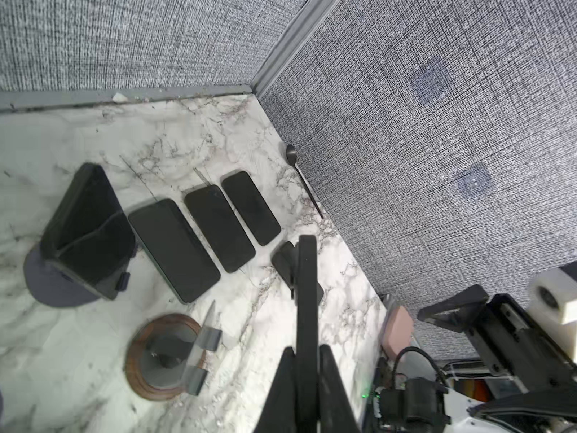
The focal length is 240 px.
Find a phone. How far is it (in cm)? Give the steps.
Location: (175, 250)
Endpoints: (147, 206), (203, 292)
Size in the image = sqrt((203 - 147)^2 + (292 - 206)^2) = 103 px
True size: about 14.3 cm
Depth = focal length * true size / size in the image = 240 * 14.3 / 103 = 33.3 cm
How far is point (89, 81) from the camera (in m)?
0.368
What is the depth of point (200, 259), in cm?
37.7
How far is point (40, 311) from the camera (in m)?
0.249
